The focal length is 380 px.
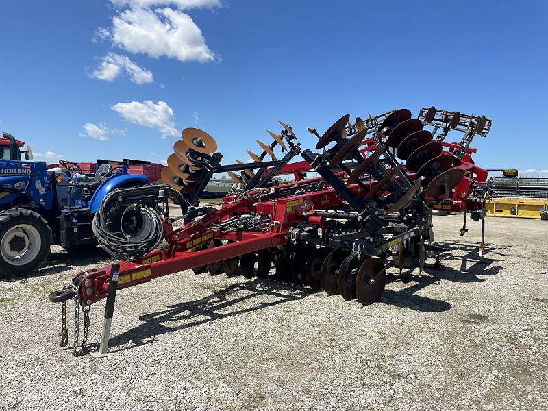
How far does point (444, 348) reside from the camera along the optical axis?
363cm

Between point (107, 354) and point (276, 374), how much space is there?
1541 millimetres

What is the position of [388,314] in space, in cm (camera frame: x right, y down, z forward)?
(135, 129, 456)

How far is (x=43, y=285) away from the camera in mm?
5727

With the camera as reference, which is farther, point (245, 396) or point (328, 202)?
point (328, 202)

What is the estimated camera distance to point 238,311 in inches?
185

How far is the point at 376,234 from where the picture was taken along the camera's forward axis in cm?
492

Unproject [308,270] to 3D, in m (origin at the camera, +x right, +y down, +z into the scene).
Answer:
(0.49, 0.93, 5.49)

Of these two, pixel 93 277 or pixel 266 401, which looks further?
pixel 93 277

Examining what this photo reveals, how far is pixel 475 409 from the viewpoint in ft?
8.76

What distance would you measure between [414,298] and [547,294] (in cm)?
203

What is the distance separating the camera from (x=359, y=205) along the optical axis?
16.5 feet

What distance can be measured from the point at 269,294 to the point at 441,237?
8.25 m

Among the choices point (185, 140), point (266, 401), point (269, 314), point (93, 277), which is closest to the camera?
point (266, 401)

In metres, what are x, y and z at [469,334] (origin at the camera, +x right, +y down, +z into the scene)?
(2.02, 1.33, 3.98)

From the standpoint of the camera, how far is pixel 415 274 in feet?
21.9

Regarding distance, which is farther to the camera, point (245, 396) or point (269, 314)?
point (269, 314)

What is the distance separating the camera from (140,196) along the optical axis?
4406 millimetres

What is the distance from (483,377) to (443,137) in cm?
562

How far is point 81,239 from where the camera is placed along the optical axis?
702 cm

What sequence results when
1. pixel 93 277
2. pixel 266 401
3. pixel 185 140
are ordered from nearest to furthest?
pixel 266 401 < pixel 93 277 < pixel 185 140

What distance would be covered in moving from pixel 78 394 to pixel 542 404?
3340mm

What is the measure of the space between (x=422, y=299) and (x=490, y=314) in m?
0.84
